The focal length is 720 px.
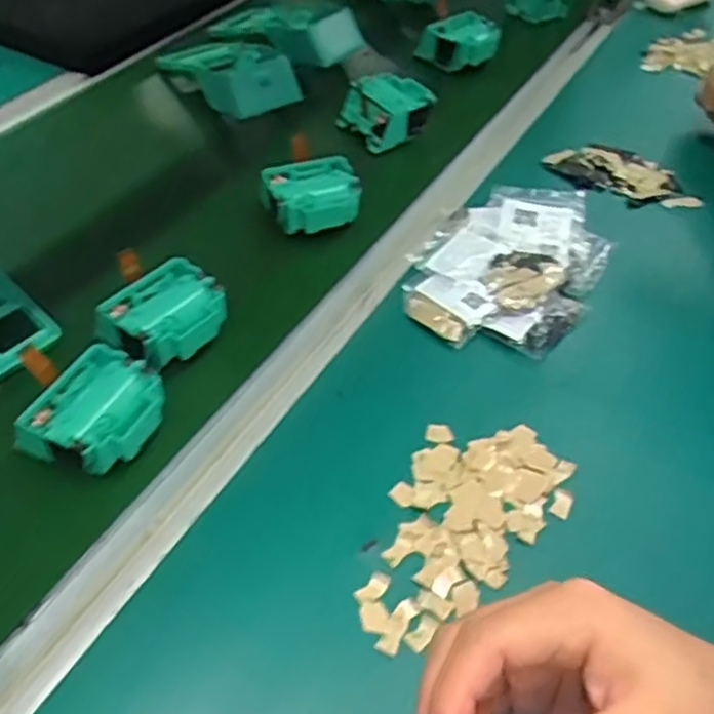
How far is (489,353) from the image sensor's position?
524 millimetres

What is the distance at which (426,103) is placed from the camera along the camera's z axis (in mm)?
687

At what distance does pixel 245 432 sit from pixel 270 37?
1.695 ft

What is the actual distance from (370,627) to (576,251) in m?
0.350

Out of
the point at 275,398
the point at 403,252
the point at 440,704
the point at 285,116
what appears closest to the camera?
the point at 440,704

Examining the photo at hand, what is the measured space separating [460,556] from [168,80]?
0.626m

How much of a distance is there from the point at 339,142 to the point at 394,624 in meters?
0.485

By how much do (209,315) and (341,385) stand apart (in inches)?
4.13

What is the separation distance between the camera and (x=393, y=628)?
15.26 inches

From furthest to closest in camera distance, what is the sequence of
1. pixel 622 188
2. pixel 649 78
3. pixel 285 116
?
pixel 649 78 → pixel 285 116 → pixel 622 188

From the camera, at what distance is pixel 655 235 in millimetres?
640

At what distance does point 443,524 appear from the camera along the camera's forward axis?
1.415 ft

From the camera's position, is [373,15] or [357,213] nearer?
[357,213]

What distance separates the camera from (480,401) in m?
0.533

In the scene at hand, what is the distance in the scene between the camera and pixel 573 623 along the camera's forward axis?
0.830 feet

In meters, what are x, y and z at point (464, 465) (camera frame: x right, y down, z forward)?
(0.069, 0.069, 0.458)

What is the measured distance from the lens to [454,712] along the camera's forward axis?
0.783 ft

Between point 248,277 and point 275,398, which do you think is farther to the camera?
point 248,277

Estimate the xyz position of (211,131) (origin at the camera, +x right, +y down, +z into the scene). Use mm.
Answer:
(-154, -239, 760)

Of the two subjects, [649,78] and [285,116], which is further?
[649,78]

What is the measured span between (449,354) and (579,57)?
516 millimetres

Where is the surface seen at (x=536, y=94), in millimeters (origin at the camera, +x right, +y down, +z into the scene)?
(217, -317, 866)

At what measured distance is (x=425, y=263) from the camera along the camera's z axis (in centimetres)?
57.5
